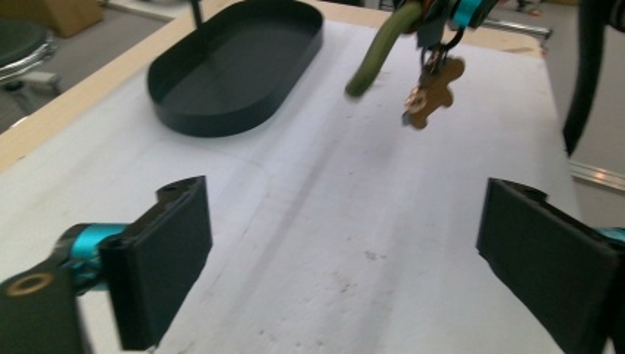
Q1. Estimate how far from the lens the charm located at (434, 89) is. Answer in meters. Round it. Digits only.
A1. 0.22

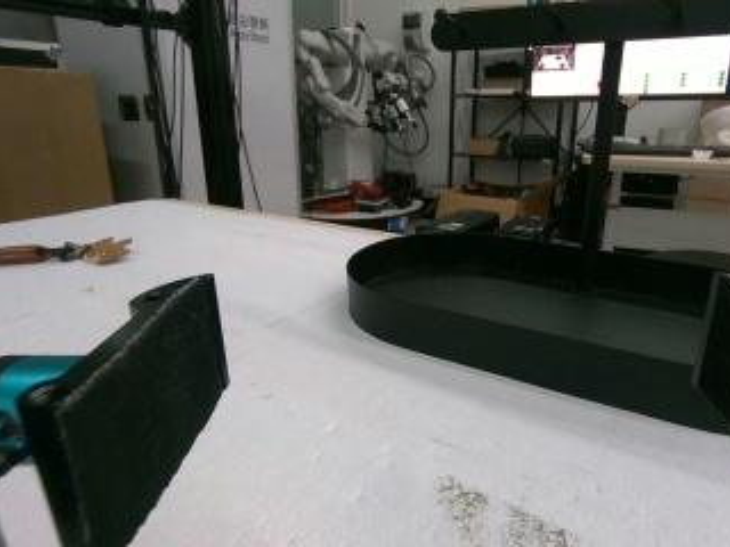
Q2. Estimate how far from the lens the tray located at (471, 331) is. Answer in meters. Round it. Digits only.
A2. 0.25

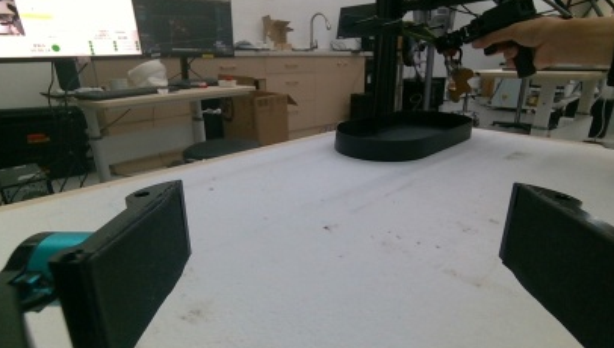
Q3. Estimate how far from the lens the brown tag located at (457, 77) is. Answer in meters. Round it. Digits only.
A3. 0.53

